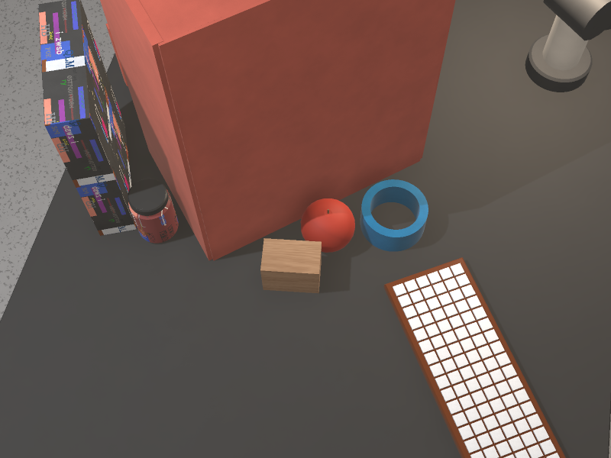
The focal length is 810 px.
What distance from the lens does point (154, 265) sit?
1255mm

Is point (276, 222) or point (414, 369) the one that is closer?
point (414, 369)

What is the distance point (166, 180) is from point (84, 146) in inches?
9.99

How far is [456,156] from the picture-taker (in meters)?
1.343

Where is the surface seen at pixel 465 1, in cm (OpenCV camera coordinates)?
(29.7, -42.2, 150.4)

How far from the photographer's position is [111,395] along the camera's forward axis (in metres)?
1.158

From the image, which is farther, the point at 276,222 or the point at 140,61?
the point at 276,222

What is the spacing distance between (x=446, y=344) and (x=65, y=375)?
0.554 meters

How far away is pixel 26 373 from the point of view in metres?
1.174

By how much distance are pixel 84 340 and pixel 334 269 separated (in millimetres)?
388

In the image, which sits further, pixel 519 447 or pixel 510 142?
pixel 510 142

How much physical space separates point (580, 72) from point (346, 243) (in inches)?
20.51

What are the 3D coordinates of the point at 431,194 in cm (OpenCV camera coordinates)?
(20.4, -5.6, 130.9)

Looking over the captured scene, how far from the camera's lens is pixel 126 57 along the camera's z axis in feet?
3.483

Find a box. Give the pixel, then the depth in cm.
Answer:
[84, 115], 102.2 cm

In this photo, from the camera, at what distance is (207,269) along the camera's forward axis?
1250mm

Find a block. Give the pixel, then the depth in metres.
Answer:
(291,266), 1.175 metres

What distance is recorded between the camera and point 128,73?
1120 mm

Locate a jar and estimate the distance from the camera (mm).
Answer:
(153, 210), 1185 mm

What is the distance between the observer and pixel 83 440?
1.128m
